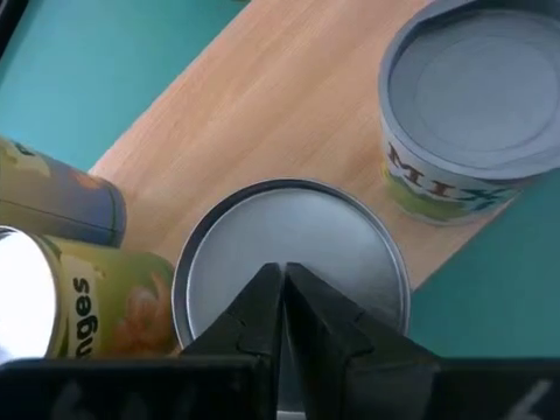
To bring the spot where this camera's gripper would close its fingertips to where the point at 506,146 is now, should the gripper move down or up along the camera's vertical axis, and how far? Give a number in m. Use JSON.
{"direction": "up", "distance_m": 0.039}

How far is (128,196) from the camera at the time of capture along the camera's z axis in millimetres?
240

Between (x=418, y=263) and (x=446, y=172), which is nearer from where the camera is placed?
(x=446, y=172)

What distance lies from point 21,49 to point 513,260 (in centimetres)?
45.4

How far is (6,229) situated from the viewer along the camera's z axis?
138 mm

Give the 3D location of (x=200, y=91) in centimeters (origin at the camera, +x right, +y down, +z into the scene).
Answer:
(-5.2, -7.7, 24.2)

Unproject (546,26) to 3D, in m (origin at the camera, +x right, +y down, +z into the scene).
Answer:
(0.080, -0.055, 0.120)

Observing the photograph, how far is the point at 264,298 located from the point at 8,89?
40.3cm

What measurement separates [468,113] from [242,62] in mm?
156

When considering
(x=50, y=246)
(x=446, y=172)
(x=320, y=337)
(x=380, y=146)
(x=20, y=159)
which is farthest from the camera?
(x=380, y=146)

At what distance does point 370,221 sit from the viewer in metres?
0.116

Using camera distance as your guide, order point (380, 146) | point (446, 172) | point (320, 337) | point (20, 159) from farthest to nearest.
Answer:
point (380, 146) > point (20, 159) > point (446, 172) > point (320, 337)

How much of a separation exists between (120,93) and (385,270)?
28.7cm

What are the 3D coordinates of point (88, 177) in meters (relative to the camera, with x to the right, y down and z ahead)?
(-0.117, -0.020, 0.221)

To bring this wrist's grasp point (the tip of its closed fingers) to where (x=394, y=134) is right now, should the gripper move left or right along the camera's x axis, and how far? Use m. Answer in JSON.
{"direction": "right", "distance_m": 0.035}

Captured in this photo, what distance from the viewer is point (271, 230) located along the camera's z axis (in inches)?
4.70

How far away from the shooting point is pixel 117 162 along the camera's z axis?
0.246 metres

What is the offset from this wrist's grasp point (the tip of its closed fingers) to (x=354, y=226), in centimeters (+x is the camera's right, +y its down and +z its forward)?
(2.1, -1.5, 0.6)

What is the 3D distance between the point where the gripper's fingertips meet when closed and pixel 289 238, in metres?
0.014

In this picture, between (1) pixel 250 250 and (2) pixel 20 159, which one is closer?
(1) pixel 250 250

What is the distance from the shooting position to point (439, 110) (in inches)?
4.94

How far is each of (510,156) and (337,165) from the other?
3.90 inches

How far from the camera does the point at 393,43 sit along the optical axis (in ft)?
0.416

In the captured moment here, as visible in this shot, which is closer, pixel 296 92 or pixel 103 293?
pixel 103 293

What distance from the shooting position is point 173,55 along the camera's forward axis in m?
0.308

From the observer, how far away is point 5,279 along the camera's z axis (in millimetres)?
136

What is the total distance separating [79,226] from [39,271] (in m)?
0.075
